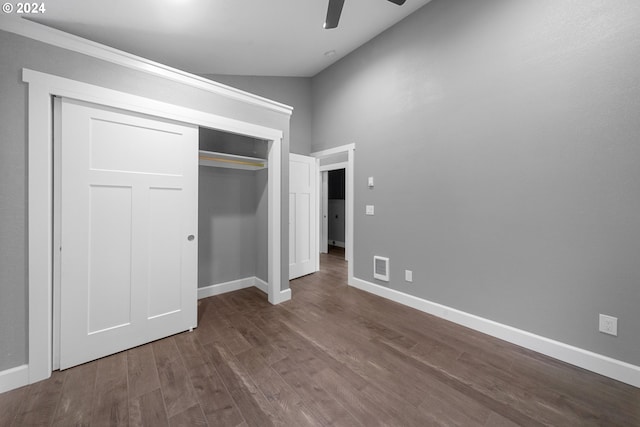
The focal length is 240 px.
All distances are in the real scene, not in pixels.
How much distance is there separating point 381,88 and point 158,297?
352cm

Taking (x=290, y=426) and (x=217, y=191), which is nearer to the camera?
(x=290, y=426)

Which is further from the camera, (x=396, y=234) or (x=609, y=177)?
(x=396, y=234)

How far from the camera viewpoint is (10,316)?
63.8 inches

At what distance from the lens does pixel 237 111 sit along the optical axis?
8.76ft

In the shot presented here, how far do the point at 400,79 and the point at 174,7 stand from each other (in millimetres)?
2480

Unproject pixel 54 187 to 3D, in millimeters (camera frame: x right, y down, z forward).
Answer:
(-1918, -188, 1767)

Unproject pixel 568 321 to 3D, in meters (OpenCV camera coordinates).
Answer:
(2.00, 0.87, 1.96)

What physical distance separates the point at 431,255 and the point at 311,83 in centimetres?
359

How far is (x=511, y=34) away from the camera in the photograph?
2.21 metres

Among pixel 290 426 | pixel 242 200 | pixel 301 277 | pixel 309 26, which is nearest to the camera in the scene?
pixel 290 426

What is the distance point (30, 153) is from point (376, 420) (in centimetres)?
279

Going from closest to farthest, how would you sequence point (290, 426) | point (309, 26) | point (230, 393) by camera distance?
1. point (290, 426)
2. point (230, 393)
3. point (309, 26)

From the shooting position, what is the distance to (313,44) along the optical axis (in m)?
3.26

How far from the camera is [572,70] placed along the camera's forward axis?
1.93 m

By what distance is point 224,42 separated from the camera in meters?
2.82

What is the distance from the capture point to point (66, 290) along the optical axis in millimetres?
1807

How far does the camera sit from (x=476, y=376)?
1.78m

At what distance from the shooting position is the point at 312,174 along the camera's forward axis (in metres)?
4.23

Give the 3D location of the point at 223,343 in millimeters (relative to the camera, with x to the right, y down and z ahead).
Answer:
(-863, 1163, 2188)

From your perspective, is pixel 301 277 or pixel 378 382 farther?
pixel 301 277

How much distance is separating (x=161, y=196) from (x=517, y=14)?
141 inches

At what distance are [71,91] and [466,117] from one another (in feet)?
11.2
